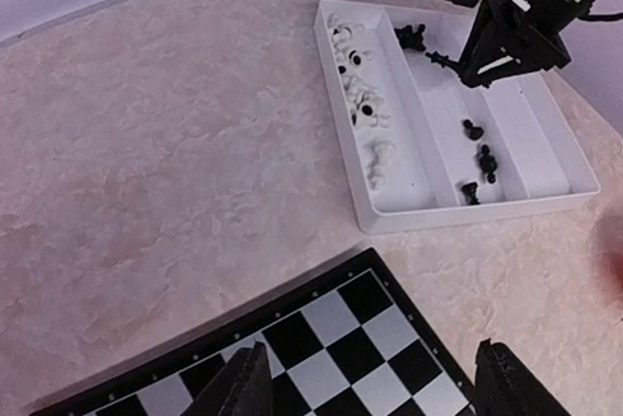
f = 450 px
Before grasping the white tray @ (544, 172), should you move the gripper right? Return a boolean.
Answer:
true
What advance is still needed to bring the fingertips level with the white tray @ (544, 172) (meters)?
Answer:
0.348
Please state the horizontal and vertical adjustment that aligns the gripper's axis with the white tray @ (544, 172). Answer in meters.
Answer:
right by 0.199, down by 0.149
